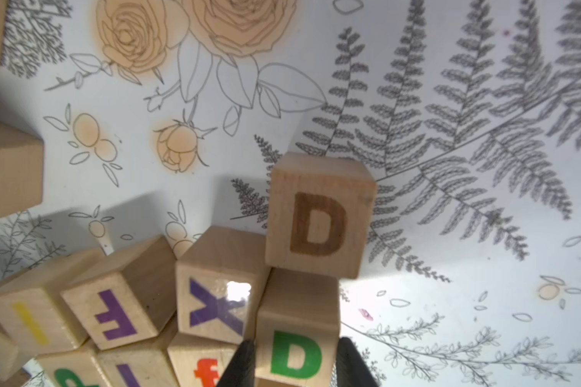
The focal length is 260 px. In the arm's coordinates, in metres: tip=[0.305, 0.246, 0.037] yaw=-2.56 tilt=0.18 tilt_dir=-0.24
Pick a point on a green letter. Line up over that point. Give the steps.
Green letter: pixel (284, 339)
Where the gripper would land: (293, 353)
Gap right in the image ≈ -0.003 m
Gap up in the image ≈ 0.008 m
Image right, in the arm's axes = (cos(yaw), sin(yaw)) = (cos(-2.56), sin(-2.56)) = (-0.836, -0.549)
Image up, in the arm's axes = (-sin(yaw), cos(yaw)) = (0.549, -0.836)
Move = gap right × image right + gap up × image up = -0.003 × (-0.836, -0.549) + 0.008 × (0.549, -0.836) = (0.007, -0.005) m
Target = tip + move = (0.305, 0.246) + (0.007, -0.005) = (0.312, 0.241) m
Length of the move = √(0.007² + (-0.005)²) = 0.009 m
Lined up before moving (within 0.02 m)? 0.009 < 0.02, so yes
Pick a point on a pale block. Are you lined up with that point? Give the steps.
Pale block: pixel (223, 270)
Where the gripper would land: (293, 353)
Gap right in the image ≈ -0.024 m
Gap up in the image ≈ 0.030 m
Image right, in the arm's axes = (cos(yaw), sin(yaw)) = (cos(-2.56), sin(-2.56)) = (-0.836, -0.549)
Image up, in the arm's axes = (-sin(yaw), cos(yaw)) = (0.549, -0.836)
Move = gap right × image right + gap up × image up = -0.024 × (-0.836, -0.549) + 0.030 × (0.549, -0.836) = (0.037, -0.012) m
Target = tip + move = (0.305, 0.246) + (0.037, -0.012) = (0.342, 0.234) m
Length of the move = √(0.037² + (-0.012)²) = 0.039 m
Lined up (within 0.02 m)? 0.039 ≥ 0.02, so no
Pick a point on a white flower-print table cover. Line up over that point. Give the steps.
White flower-print table cover: pixel (479, 83)
Where the gripper would land: (293, 353)
Gap right in the image ≈ 0.057 m
Gap up in the image ≈ 0.087 m
Image right, in the arm's axes = (cos(yaw), sin(yaw)) = (cos(-2.56), sin(-2.56)) = (-0.836, -0.549)
Image up, in the arm's axes = (-sin(yaw), cos(yaw)) = (0.549, -0.836)
Move = gap right × image right + gap up × image up = 0.057 × (-0.836, -0.549) + 0.087 × (0.549, -0.836) = (0.000, -0.104) m
Target = tip + move = (0.305, 0.246) + (0.000, -0.104) = (0.305, 0.142) m
Length of the move = √(0.000² + (-0.104)²) = 0.104 m
Lined up before moving (within 0.02 m)? 0.104 ≥ 0.02, so no
